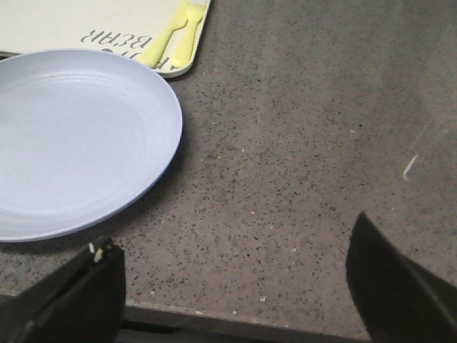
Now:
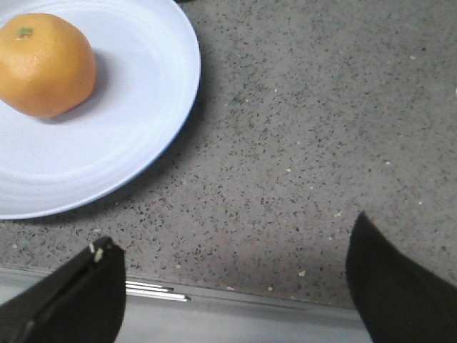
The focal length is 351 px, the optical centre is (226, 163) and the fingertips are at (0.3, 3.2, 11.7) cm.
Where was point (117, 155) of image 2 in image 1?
[105, 195]
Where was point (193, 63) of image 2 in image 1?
[176, 124]
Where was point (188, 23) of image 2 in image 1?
[173, 94]
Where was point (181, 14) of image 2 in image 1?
[168, 87]
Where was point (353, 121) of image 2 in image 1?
[305, 177]
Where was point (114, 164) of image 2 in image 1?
[101, 203]
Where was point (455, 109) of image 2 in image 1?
[386, 171]
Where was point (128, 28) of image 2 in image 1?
[122, 97]
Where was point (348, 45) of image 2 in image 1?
[301, 120]
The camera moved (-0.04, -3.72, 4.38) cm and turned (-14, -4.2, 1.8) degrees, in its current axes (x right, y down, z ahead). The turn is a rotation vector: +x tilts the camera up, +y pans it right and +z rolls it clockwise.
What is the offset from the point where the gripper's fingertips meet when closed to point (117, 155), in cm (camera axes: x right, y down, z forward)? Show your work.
Same point in image 1: (105, 195)
Lens distortion: small
Corrected for the turn = (105, 195) rotated by (14, 4.2, -1.8) degrees = (132, 112)
Disparity in y = 112 - 155 = -43 px
Pixels from centre = 112 - 163 = -51 px
Depth = (focal length * move down - pixels from centre * move ahead) / disparity = (351 * (-3.72) - (-51) * 4.38) / (-43) = (-1305.72 - (-223.38)) / (-43) = -1082.34 / (-43) = 25.2 cm
Right of the camera = (x - centre x) * depth / focal length = (117 - 226) * 25.2 / 351 = -7.8 cm
Down from the camera = (y - centre y) * depth / focal length = (155 - 163) * 25.2 / 351 = -0.6 cm
Offset = (right, down, depth) - fingertips = (-7.8, -0.6, 25.2) - (0.3, 3.2, 11.7) = (-8.1, -3.8, 13.5) cm
If I closed now, would that point be between the fingertips? no
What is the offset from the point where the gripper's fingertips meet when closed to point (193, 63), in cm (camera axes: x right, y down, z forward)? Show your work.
Same point in image 1: (176, 124)
Lens distortion: small
Corrected for the turn = (176, 124) rotated by (14, 4.2, -1.8) degrees = (197, 35)
Disparity in y = 35 - 63 = -28 px
Pixels from centre = 35 - 163 = -128 px
Depth = (focal length * move down - pixels from centre * move ahead) / disparity = (351 * (-3.72) - (-128) * 4.38) / (-28) = (-1305.72 - (-560.64)) / (-28) = -745.08 / (-28) = 26.6 cm
Right of the camera = (x - centre x) * depth / focal length = (193 - 226) * 26.6 / 351 = -2.5 cm
Down from the camera = (y - centre y) * depth / focal length = (63 - 163) * 26.6 / 351 = -7.6 cm
Offset = (right, down, depth) - fingertips = (-2.5, -7.6, 26.6) - (0.3, 3.2, 11.7) = (-2.8, -10.8, 14.9) cm
If I closed now, would that point be between the fingertips? no
